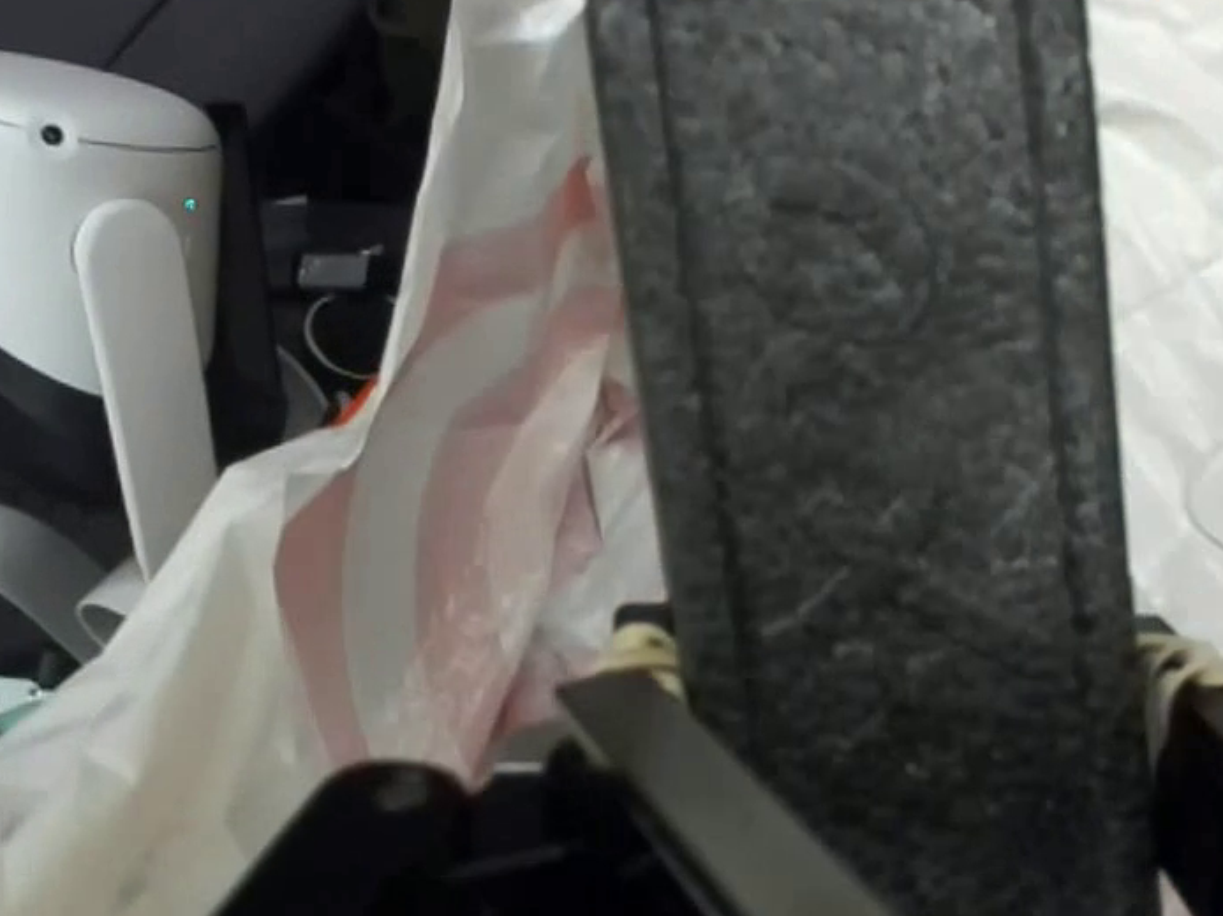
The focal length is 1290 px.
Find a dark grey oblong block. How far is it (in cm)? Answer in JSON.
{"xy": [853, 286], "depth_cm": 13.8}
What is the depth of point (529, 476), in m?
0.380
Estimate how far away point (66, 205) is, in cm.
34.9
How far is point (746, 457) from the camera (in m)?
0.142
